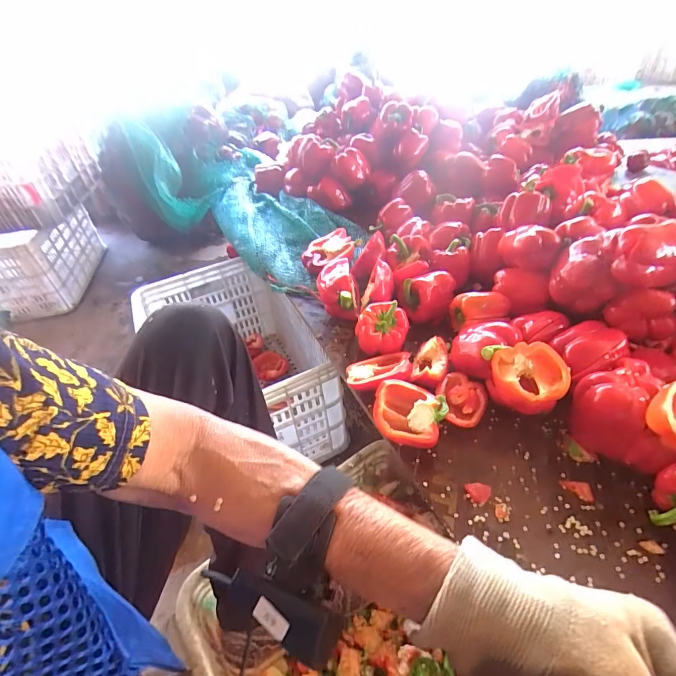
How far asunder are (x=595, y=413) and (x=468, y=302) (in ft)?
0.781

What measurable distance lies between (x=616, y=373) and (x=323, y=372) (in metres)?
0.438

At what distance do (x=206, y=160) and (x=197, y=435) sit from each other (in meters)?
1.325

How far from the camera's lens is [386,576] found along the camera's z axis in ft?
0.699

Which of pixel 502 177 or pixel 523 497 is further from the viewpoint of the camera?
pixel 502 177

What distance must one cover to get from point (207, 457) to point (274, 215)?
824 mm

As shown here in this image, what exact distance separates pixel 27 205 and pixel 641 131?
2519 mm

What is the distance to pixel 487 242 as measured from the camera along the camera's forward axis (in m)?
0.720

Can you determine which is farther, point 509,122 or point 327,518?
point 509,122

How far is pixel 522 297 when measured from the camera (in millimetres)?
642

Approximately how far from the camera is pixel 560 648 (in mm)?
171

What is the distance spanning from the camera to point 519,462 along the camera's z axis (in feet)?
1.588

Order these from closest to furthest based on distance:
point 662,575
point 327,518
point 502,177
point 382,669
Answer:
1. point 327,518
2. point 662,575
3. point 382,669
4. point 502,177

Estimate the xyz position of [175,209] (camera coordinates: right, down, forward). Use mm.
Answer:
(-528, -417, 1268)

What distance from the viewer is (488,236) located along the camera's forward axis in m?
0.726

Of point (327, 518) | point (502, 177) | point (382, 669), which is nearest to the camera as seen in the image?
point (327, 518)

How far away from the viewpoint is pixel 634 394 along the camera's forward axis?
1.416ft

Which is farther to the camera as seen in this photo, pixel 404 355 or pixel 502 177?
pixel 502 177

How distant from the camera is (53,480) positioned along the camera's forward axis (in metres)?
0.196

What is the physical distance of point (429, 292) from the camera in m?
0.650

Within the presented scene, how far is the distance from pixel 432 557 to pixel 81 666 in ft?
0.582

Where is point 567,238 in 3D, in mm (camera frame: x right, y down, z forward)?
(359, -156, 611)

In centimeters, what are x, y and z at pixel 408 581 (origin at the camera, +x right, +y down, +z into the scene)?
(3.8, 13.0, 20.9)
